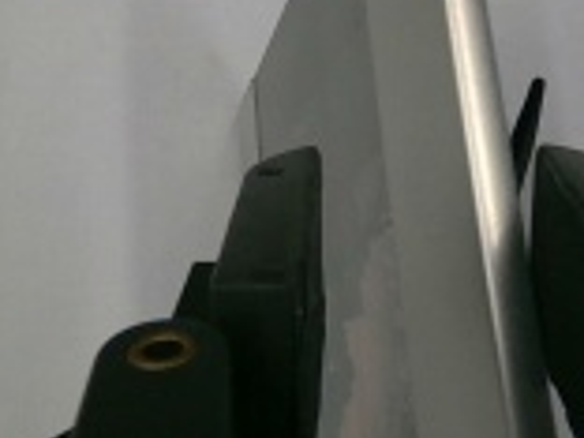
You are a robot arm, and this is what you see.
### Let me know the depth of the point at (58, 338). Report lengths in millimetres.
It's roughly 250 millimetres from the lens.

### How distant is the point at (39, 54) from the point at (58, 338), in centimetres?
Best guess: 9.1 centimetres.

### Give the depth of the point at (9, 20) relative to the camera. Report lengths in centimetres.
27.0 centimetres.

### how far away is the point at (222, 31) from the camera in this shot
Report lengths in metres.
About 0.268 metres.

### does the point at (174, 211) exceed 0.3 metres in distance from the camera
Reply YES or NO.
NO

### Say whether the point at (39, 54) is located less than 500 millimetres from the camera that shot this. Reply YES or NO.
YES

